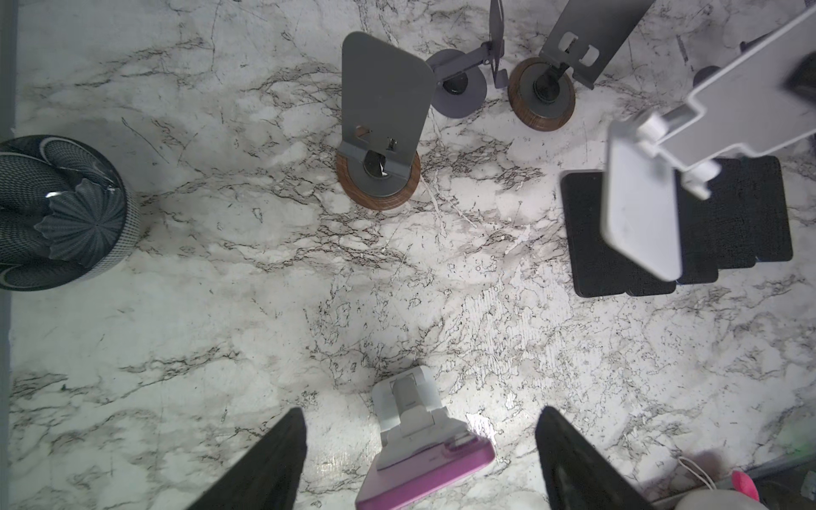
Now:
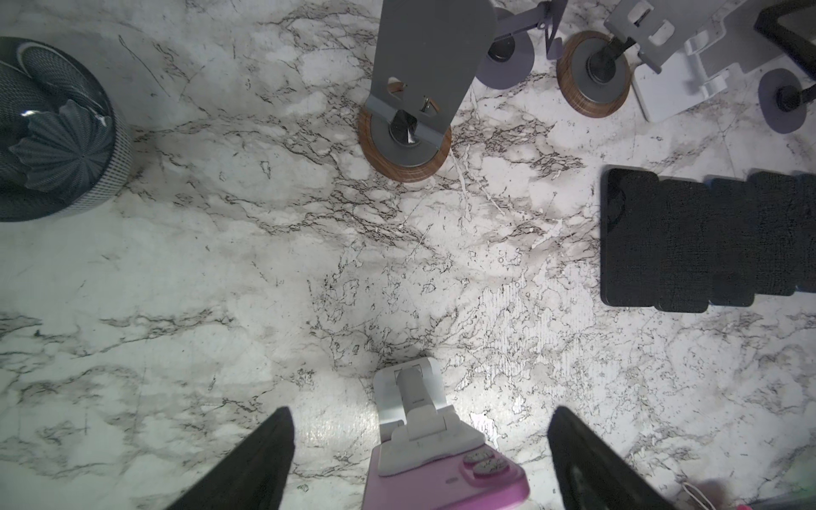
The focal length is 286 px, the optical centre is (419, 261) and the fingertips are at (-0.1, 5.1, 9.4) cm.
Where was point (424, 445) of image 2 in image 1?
[415, 439]
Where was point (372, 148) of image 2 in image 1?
[351, 184]
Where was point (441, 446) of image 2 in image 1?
[430, 437]
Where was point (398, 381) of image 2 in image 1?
[393, 390]
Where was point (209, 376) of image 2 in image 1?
[221, 408]
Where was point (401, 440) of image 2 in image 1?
[395, 438]
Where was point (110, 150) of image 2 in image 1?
[122, 217]
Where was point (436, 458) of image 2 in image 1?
[425, 448]
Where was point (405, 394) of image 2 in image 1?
[399, 400]
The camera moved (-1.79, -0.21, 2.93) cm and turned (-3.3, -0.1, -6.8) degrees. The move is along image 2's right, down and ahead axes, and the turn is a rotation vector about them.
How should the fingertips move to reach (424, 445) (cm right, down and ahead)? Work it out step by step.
Same point in image 1: (415, 439)
Lens distortion: small
Corrected for the turn = (415, 439) rotated by (3.3, 0.1, 6.8) degrees = (396, 415)
Shift in y = 415 - 445 = -30 px
Pixels from centre = 415 - 261 = 154 px
Depth = (focal length * move down - pixels from centre * move ahead) / shift = (286 * (-0.21) - 154 * 2.93) / (-30) = (-60.06 - 451.22) / (-30) = -511.28 / (-30) = 17.0 cm
Right of the camera: about 0.2 cm
Down from the camera: about 10.3 cm
From the fingertips = (right, down, depth) - fingertips = (0.2, 10.3, 17.0) - (-0.1, 5.1, 9.4) = (0.3, 5.2, 7.6) cm
Between the fingers? no
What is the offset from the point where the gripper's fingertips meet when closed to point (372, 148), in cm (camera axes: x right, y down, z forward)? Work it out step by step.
Same point in image 1: (351, 184)
Lens distortion: small, but non-square pixels can throw off triangulation
Estimated depth: about 27.6 cm
Right of the camera: about -4.6 cm
Down from the camera: about -10.3 cm
From the fingertips = (right, down, depth) - fingertips = (-4.6, -10.3, 27.6) - (-0.1, 5.1, 9.4) = (-4.5, -15.4, 18.2) cm
Between the fingers? no
